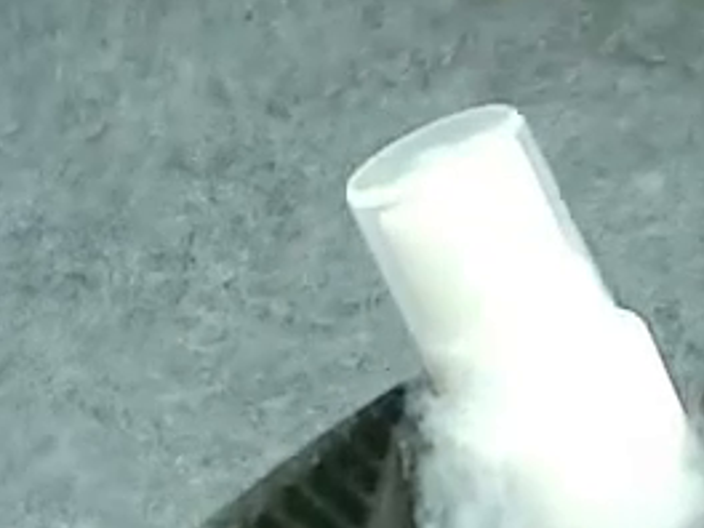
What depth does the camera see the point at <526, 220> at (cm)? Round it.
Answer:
Depth: 11 cm.
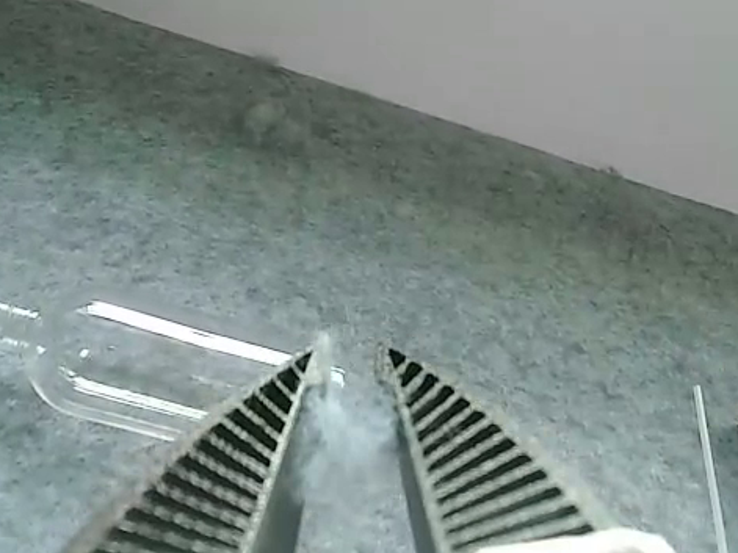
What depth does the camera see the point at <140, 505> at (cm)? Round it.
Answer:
Depth: 9 cm.
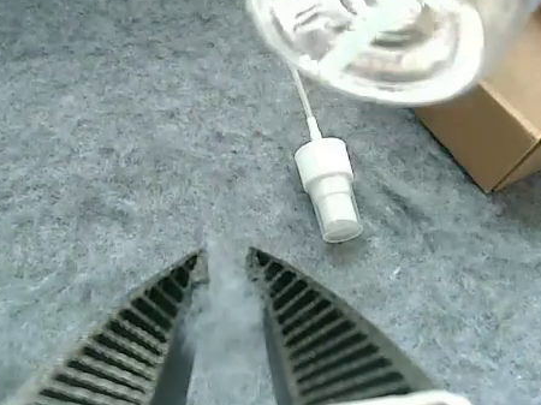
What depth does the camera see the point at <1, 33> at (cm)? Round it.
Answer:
Depth: 25 cm.
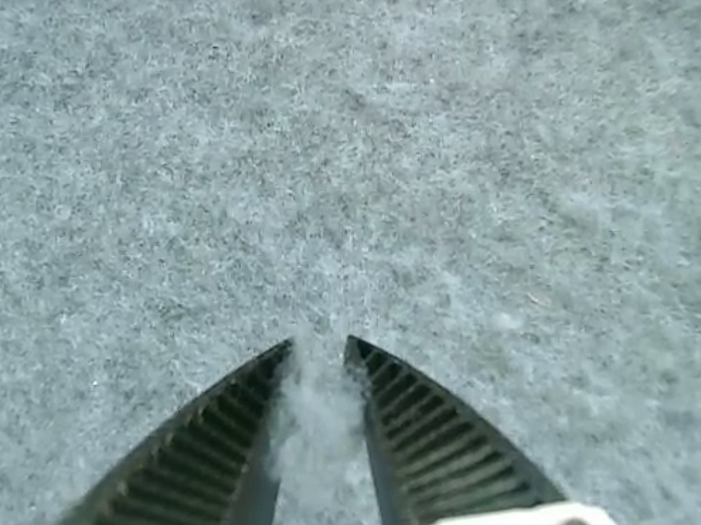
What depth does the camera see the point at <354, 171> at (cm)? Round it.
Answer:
Depth: 17 cm.
